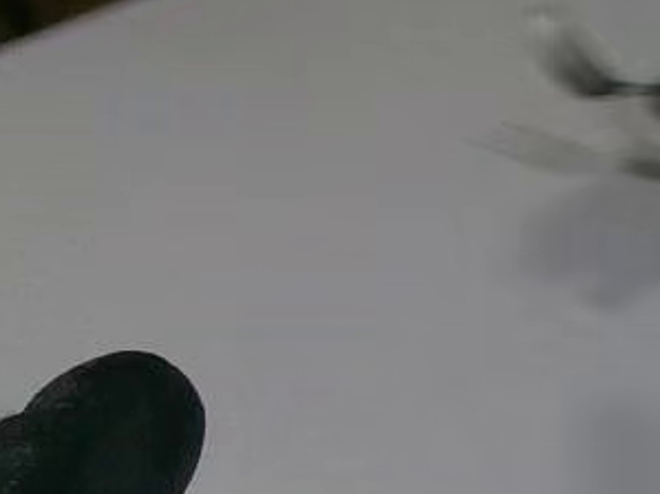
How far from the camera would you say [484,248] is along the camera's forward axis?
0.359 metres

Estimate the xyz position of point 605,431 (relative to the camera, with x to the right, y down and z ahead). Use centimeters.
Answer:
(8.4, 5.6, 26.6)

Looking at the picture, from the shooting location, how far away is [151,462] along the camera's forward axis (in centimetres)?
8.7

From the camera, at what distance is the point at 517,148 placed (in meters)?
0.411

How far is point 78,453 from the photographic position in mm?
75

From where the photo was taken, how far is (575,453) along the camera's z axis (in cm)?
26.2

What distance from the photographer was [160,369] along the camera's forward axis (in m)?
0.096

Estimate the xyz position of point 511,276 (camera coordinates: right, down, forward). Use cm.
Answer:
(6.9, 1.2, 34.0)

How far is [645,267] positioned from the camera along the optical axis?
324 millimetres

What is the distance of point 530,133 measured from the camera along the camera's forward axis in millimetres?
419

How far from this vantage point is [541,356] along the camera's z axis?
30.1 cm
